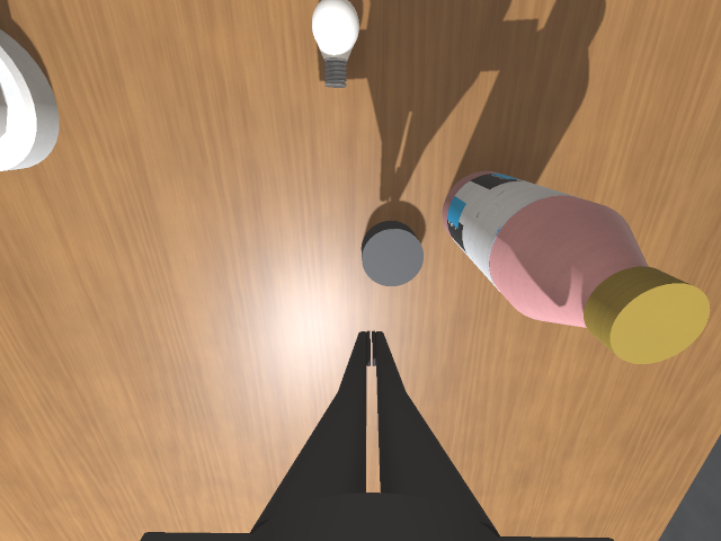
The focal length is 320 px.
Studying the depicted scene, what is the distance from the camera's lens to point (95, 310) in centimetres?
27.6

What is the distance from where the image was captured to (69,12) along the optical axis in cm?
19.5

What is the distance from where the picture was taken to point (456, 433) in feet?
1.122

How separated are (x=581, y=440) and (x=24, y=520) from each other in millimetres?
651

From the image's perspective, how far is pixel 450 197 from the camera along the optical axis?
0.771 ft

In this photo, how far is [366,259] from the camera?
9.36 inches

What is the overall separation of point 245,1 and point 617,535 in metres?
0.686

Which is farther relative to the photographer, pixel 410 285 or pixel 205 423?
pixel 205 423

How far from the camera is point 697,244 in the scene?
261mm

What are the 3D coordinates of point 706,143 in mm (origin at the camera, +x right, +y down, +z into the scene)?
(246, -90, 231)

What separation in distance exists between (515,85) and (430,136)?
62 millimetres

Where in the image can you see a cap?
[391,254]

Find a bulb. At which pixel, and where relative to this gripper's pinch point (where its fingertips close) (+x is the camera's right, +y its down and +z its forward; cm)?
(335,37), offset (-2.0, -16.7, -0.5)

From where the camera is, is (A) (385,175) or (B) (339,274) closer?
(A) (385,175)

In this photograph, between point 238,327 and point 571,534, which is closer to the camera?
point 238,327

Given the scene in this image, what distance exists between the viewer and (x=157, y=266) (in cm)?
26.1

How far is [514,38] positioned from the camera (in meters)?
0.204

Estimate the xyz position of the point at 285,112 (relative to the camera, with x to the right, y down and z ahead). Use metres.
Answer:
(-0.050, -0.106, 0.218)

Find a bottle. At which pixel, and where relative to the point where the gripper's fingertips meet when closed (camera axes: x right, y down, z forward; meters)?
(572,266), offset (0.073, -0.038, -0.065)

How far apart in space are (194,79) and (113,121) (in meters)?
0.064
